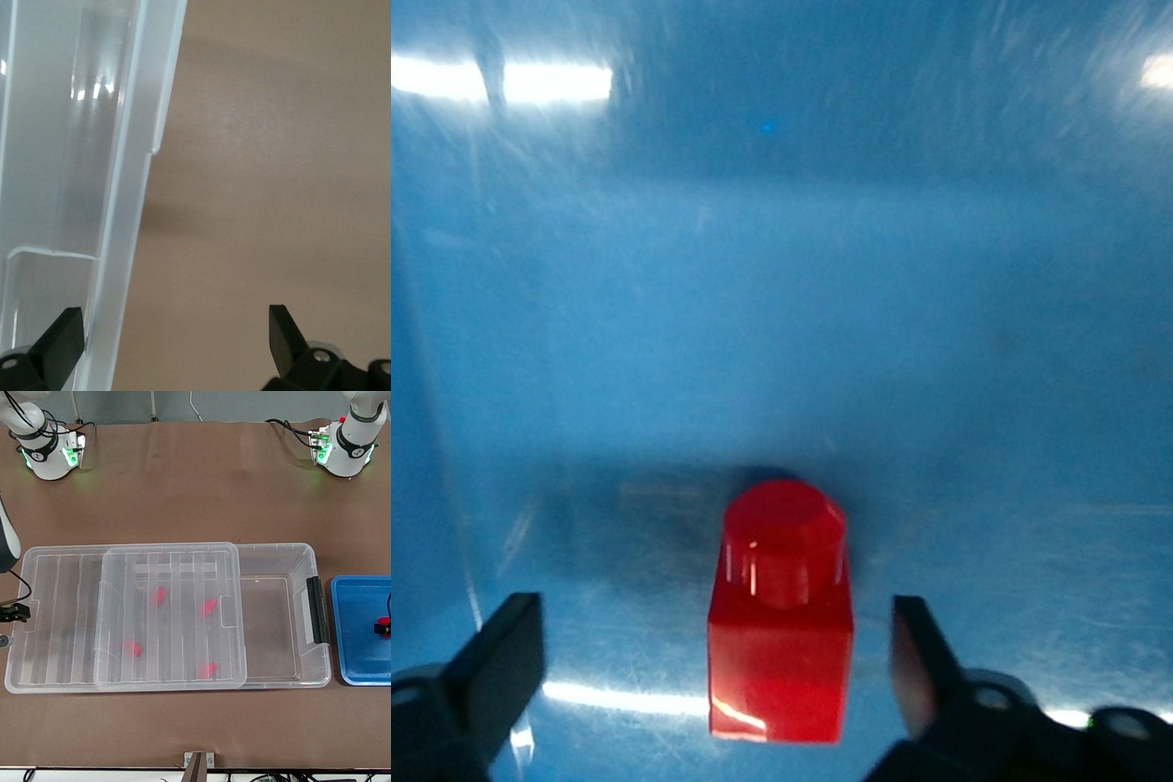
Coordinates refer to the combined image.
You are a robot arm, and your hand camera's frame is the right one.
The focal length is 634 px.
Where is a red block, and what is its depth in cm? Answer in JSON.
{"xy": [781, 634], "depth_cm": 13.5}
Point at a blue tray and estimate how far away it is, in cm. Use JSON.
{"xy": [719, 292], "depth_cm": 13.3}
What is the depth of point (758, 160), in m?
0.12
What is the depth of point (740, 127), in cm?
11.9
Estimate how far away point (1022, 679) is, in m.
0.18
